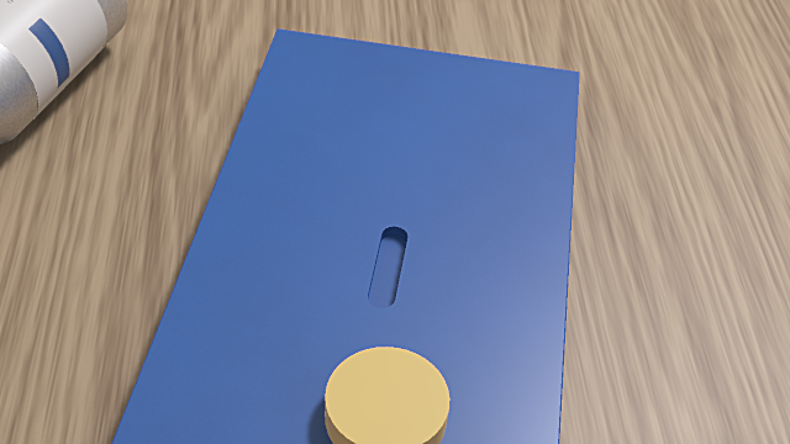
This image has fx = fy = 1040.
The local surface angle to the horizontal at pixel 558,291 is 0 degrees.
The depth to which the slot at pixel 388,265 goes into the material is 0.4 cm.
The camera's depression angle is 46 degrees.
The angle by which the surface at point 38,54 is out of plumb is 28 degrees.
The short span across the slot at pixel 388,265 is 0.9 cm.
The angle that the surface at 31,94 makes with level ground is 87 degrees.
